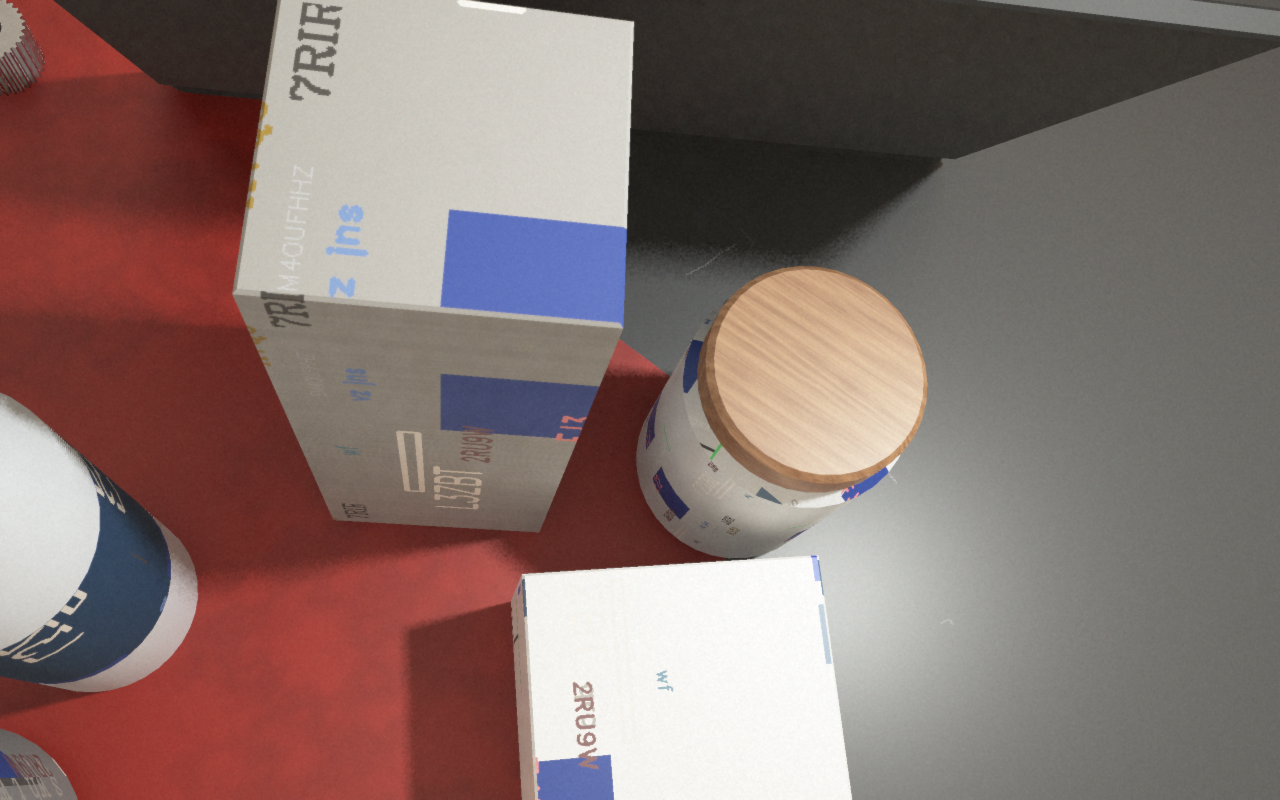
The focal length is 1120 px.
(1) Which sits in front relative to the camera, the spot at pixel x=866, y=478 or the box @ x=438, y=248?
Solution: box @ x=438, y=248
(2) am i right that the spot at pixel x=1022, y=199 is further from camera than the jar @ x=781, y=412
True or false?
Solution: true
(3) depth check: the spot at pixel x=937, y=212 vs the spot at pixel x=770, y=550, which is farther
Solution: spot at pixel x=937, y=212
(4) Estimate the camera's range to the spot at pixel x=607, y=6. Use cm. Just the number.
Solution: 28.7
(5) Can you estimate how far the box @ x=438, y=248 is from the jar @ x=781, y=412, in cm? Just the number.
Solution: 13.1
(6) Next, the distance between the spot at pixel x=866, y=478 and the spot at pixel x=1022, y=199. Use cm. Just the number.
Solution: 22.2
(7) depth from camera for the spot at pixel x=437, y=665
Use cm. Just the number.
Solution: 38.3
(8) what is distance of the spot at pixel x=488, y=425 to the camera
Use cm. Just the number.
Solution: 27.8
